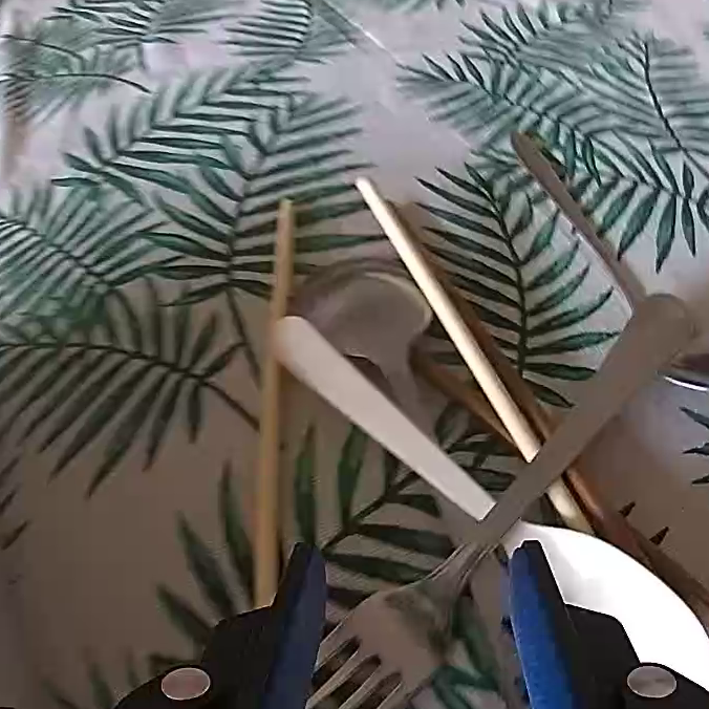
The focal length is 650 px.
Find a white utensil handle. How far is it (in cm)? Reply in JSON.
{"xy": [313, 361], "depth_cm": 18.2}
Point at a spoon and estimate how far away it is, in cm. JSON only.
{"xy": [703, 370], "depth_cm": 19.8}
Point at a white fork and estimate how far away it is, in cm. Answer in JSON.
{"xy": [394, 636], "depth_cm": 15.7}
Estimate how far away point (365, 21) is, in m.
0.309
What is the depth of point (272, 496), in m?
0.173
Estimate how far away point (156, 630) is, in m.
0.154
